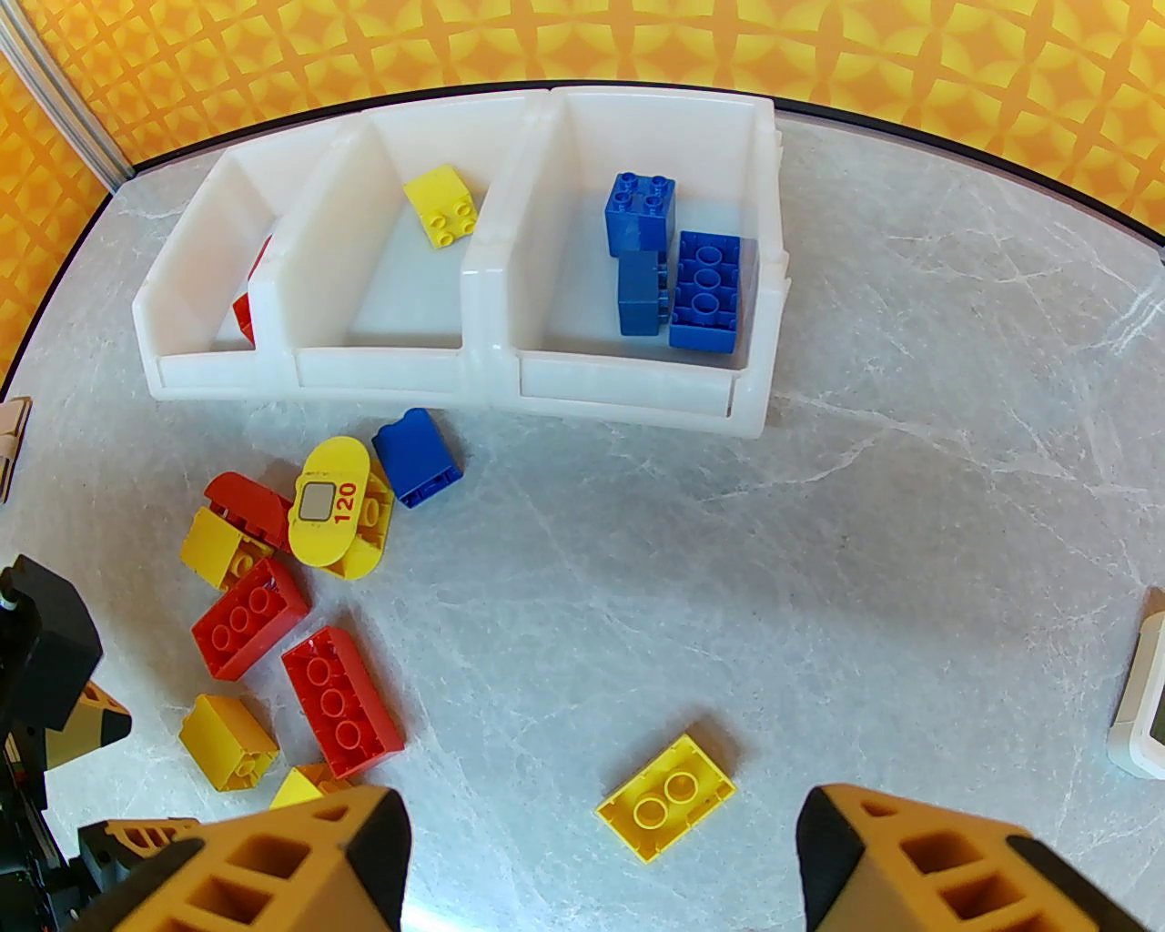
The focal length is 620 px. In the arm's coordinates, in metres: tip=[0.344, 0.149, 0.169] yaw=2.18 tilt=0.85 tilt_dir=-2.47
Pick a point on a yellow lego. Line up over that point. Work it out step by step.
Yellow lego: at (681, 785)
Where the gripper would land: (626, 754)
Offset right in the image ≈ 0.022 m
Offset up in the image ≈ -0.012 m
Image right, in the arm's axes = (cos(yaw), sin(yaw)) = (cos(2.18), sin(2.18)) = (-0.572, 0.820)
Image up, in the arm's axes = (-sin(yaw), cos(yaw)) = (-0.820, -0.572)
Move = offset right × image right + offset up × image up = 0.022 × (-0.572, 0.820) + (-0.012) × (-0.820, -0.572) = (-0.003, 0.025) m
Target = tip + move = (0.344, 0.149) + (-0.003, 0.025) = (0.341, 0.174) m
Length of the move = √((-0.003)² + 0.025²) = 0.025 m
Lined up before moving (within 0.02 m)? 0.025 ≥ 0.02, so no
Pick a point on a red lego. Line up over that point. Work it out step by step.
Red lego: at (346, 714)
Where the gripper would land: (626, 754)
Offset right in the image ≈ -0.121 m
Offset up in the image ≈ 0.014 m
Image right, in the arm's axes = (cos(yaw), sin(yaw)) = (cos(2.18), sin(2.18)) = (-0.572, 0.820)
Image up, in the arm's axes = (-sin(yaw), cos(yaw)) = (-0.820, -0.572)
Move = offset right × image right + offset up × image up = -0.121 × (-0.572, 0.820) + 0.014 × (-0.820, -0.572) = (0.058, -0.107) m
Target = tip + move = (0.344, 0.149) + (0.058, -0.107) = (0.402, 0.042) m
Length of the move = √(0.058² + (-0.107)²) = 0.122 m
Lined up before moving (within 0.02 m)? 0.122 ≥ 0.02, so no
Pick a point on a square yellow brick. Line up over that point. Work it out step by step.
Square yellow brick: at (224, 739)
Where the gripper would land: (626, 754)
Offset right in the image ≈ -0.188 m
Offset up in the image ≈ -0.007 m (measured in the arm's xy plane; from this camera angle, the point appears above the landing spot)
Image right, in the arm's axes = (cos(yaw), sin(yaw)) = (cos(2.18), sin(2.18)) = (-0.572, 0.820)
Image up, in the arm's axes = (-sin(yaw), cos(yaw)) = (-0.820, -0.572)
Move = offset right × image right + offset up × image up = -0.188 × (-0.572, 0.820) + (-0.007) × (-0.820, -0.572) = (0.113, -0.150) m
Target = tip + move = (0.344, 0.149) + (0.113, -0.150) = (0.457, -0.001) m
Length of the move = √(0.113² + (-0.150)²) = 0.188 m
Lined up before moving (within 0.02 m)? 0.188 ≥ 0.02, so no
